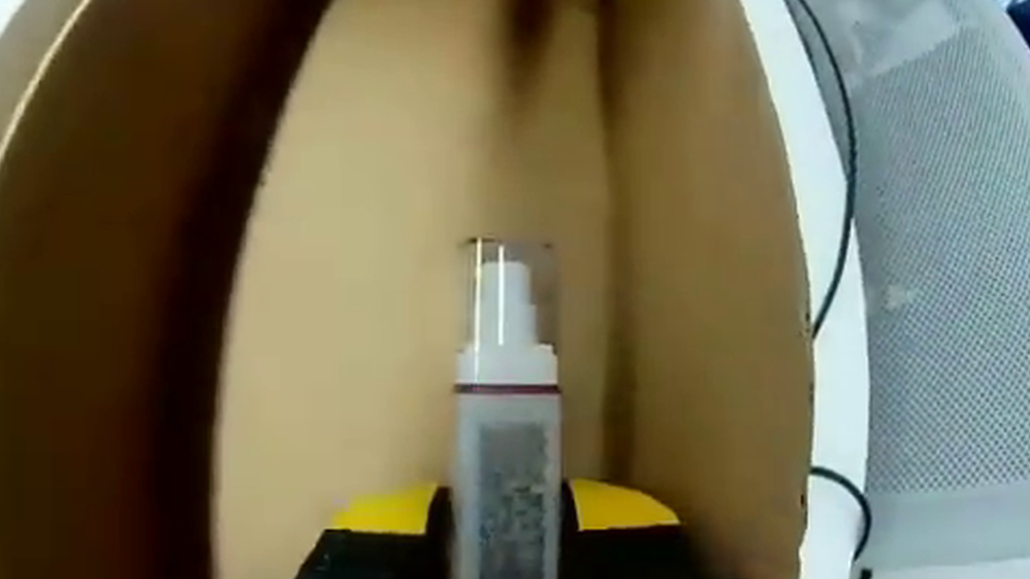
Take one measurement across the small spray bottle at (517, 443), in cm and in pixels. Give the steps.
True span ≈ 2.4 cm
Edge pixels: (458, 443), (558, 443)
Apparent span = 558 - 458 = 100 px
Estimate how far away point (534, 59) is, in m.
0.171
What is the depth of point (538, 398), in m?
0.107
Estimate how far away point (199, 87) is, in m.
0.113
